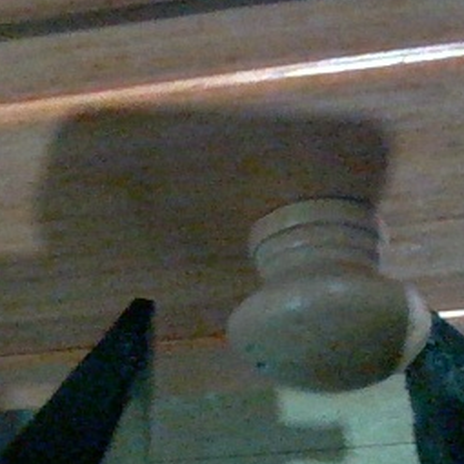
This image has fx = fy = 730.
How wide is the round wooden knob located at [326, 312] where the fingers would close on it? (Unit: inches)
0.8 in
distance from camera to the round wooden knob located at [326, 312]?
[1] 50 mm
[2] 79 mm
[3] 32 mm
2
